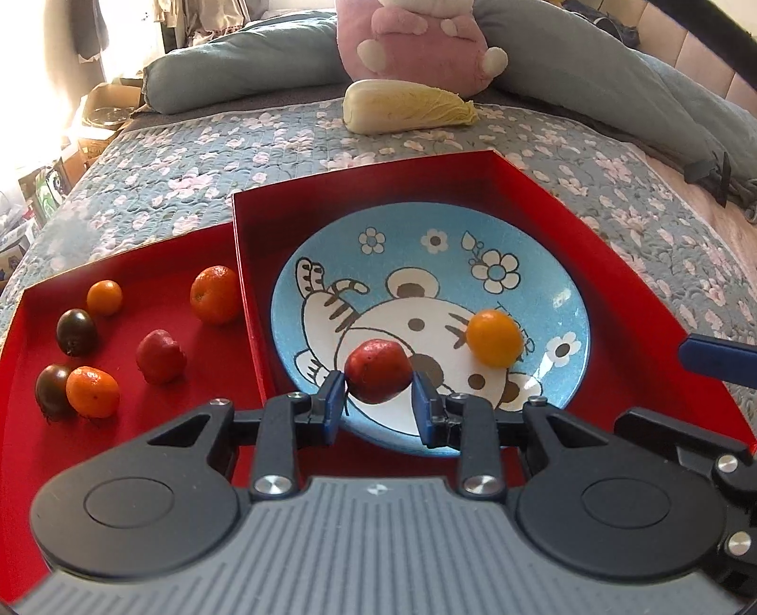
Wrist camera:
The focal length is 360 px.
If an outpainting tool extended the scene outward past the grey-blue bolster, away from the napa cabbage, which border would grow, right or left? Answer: Left.
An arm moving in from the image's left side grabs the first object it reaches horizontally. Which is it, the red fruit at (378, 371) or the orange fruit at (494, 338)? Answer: The red fruit.
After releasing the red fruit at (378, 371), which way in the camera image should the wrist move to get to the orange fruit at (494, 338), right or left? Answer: Right.
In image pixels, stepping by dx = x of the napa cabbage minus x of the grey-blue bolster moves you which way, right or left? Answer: Right.
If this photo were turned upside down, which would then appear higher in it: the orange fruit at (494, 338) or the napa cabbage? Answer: The orange fruit.
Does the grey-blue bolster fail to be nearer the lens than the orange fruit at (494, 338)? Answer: Yes.
